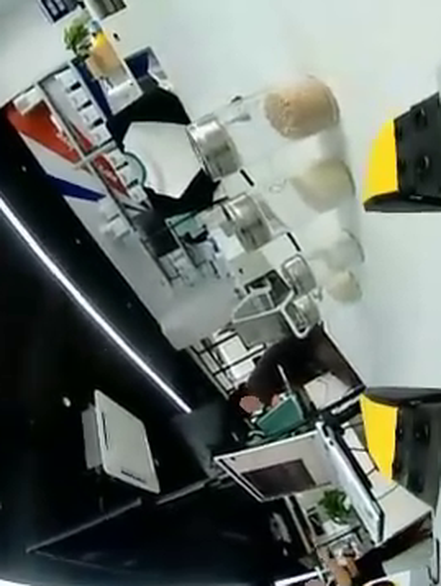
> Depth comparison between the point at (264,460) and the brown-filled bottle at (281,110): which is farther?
The point at (264,460).
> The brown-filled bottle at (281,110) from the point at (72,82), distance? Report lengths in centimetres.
488.6 cm.
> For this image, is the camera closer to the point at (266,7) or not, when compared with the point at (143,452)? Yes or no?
Yes.
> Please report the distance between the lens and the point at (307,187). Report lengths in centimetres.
30.1 cm.
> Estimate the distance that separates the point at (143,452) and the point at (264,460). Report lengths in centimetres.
304.4 cm.
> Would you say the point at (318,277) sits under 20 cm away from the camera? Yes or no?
No.
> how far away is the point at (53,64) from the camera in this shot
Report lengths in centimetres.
357.2 cm.
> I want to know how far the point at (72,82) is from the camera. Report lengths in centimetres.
375.1 cm.
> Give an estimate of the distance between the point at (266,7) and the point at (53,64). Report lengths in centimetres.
499.5 cm.
